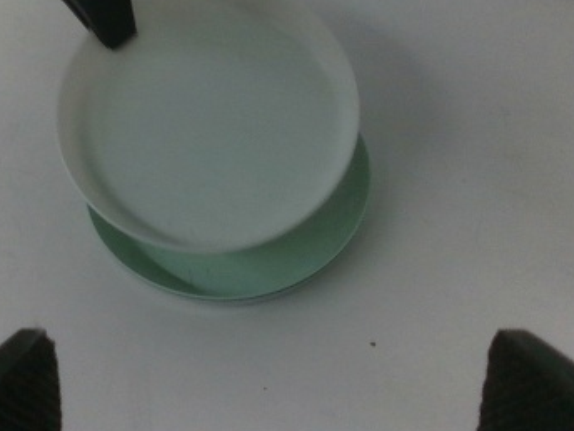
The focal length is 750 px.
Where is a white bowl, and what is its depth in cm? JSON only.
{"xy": [206, 112], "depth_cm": 48.5}
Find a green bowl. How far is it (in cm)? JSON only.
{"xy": [266, 271], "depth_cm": 46.4}
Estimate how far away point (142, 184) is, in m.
0.47
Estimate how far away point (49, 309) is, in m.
0.46
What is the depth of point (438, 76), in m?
0.56
